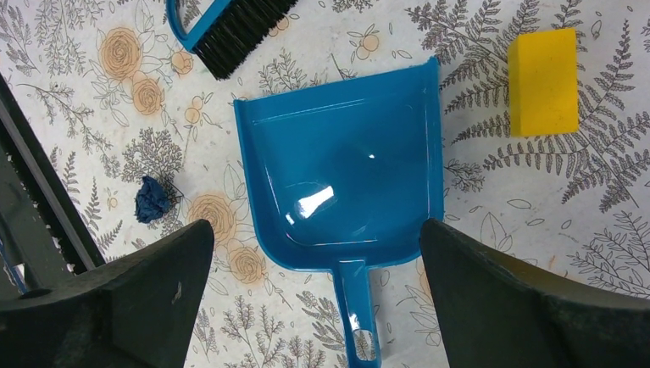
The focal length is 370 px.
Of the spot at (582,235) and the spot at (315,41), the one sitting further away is the spot at (315,41).
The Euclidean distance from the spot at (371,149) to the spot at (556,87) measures 4.0 inches.
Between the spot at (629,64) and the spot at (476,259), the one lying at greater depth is the spot at (629,64).
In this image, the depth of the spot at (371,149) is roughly 9.0 inches.
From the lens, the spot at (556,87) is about 7.0 inches away.
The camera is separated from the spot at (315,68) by 9.3 inches.
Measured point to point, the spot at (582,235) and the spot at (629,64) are 3.6 inches apart.
